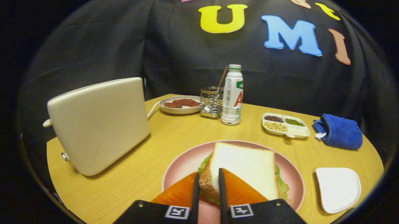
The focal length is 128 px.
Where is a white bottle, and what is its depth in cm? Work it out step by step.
Location: (232, 96)
Edge pixels: (223, 93), (243, 95)
Apparent size = √((243 − 223)² + (95 − 93)²) = 20 px
Physical size ≈ 5.8 cm
Depth = focal length × physical size / apparent size = 128 × 5.8 / 20 = 37.1 cm
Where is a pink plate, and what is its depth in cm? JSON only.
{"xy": [179, 167], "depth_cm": 19.7}
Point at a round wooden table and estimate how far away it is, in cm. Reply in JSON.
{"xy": [139, 171], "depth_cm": 19.4}
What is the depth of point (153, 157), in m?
0.239
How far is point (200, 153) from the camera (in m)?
0.237
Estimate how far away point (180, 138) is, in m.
0.318
